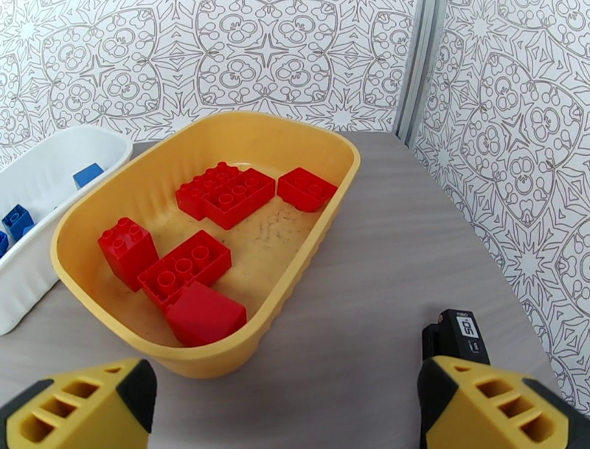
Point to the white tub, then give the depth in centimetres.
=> 44,176, 27.0 cm
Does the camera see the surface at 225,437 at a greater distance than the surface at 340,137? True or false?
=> False
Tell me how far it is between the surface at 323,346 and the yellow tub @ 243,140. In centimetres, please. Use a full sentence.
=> Measured point to point, the surface at 323,346 and the yellow tub @ 243,140 are 22.2 cm apart.
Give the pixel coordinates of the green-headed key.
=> There isn't a green-headed key in this view.
